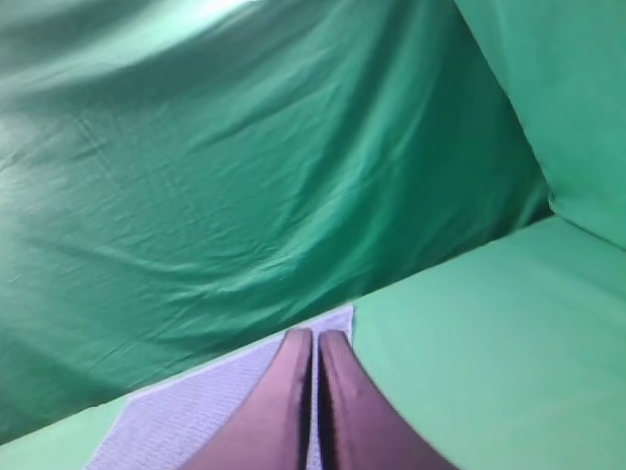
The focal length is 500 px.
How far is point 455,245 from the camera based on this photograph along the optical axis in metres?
0.76

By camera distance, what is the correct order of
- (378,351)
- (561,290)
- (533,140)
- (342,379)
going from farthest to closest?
(533,140)
(378,351)
(561,290)
(342,379)

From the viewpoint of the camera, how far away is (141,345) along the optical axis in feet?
2.85

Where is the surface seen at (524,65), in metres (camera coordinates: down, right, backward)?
(-0.190, 0.236, -0.559)

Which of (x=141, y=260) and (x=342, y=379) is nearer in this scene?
(x=342, y=379)

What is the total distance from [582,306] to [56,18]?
0.74 metres

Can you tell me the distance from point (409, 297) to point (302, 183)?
0.750 ft

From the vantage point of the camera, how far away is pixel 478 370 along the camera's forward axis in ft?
1.59

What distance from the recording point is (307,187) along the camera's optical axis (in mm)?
748

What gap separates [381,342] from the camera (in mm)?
610

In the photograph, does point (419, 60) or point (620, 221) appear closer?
point (620, 221)

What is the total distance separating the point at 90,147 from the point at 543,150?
2.124 feet

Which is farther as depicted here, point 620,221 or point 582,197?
point 582,197

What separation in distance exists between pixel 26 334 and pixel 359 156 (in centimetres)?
65.3

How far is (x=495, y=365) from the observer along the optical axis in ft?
1.57

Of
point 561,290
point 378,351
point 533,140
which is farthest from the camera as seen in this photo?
point 533,140

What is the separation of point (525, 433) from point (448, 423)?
2.64 inches

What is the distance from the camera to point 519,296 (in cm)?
55.7

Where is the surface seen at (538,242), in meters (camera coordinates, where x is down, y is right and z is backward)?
(0.009, 0.289, -0.647)

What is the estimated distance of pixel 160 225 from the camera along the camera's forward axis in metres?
0.80

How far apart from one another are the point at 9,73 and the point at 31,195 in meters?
0.19

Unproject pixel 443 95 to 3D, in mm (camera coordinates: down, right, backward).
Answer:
(-192, 180, -686)

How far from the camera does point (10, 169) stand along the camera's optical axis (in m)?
0.79
